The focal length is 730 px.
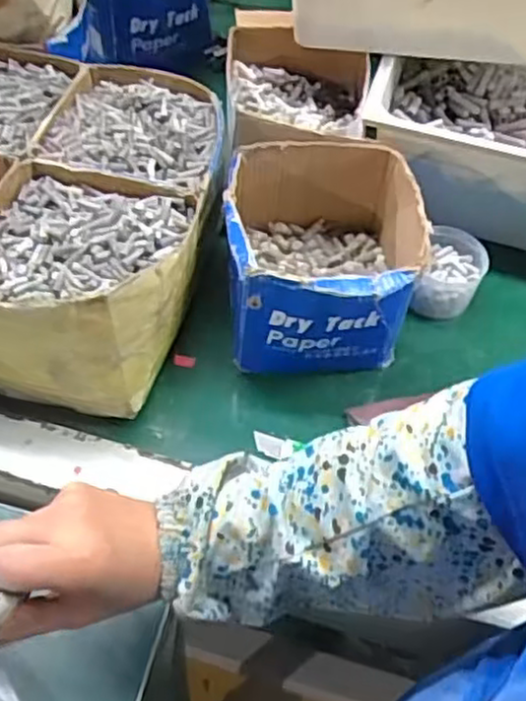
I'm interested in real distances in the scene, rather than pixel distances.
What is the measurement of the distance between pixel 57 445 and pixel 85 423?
25 mm

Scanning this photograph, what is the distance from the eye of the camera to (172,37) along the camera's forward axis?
2.545 ft

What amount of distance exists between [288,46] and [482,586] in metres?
0.506

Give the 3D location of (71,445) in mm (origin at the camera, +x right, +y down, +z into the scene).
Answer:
(-137, 67, 526)

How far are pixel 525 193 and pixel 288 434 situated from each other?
0.936 feet

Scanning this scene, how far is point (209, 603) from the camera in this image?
0.404 m

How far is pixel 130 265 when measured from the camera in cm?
48.6

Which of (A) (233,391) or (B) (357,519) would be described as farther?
(A) (233,391)

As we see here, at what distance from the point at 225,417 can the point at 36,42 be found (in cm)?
38.2

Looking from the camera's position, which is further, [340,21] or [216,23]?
[216,23]

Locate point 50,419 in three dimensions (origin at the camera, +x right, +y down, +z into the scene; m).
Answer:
(-0.155, 0.050, 0.535)

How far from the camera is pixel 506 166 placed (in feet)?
1.929

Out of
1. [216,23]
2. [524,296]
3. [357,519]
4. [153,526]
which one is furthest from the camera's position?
[216,23]

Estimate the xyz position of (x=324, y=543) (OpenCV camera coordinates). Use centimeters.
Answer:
(3.0, 9.6, 37.2)

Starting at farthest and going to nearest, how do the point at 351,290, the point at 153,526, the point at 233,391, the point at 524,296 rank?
the point at 524,296 > the point at 233,391 > the point at 351,290 > the point at 153,526

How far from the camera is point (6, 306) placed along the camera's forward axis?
0.449 meters

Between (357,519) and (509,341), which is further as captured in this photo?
(509,341)

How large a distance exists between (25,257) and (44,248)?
14 millimetres

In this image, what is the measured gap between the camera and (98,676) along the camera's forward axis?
1.487 feet

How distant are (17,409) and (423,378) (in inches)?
12.33

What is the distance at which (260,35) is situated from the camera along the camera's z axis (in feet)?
2.167

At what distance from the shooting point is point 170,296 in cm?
50.2

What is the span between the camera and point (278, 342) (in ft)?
1.771
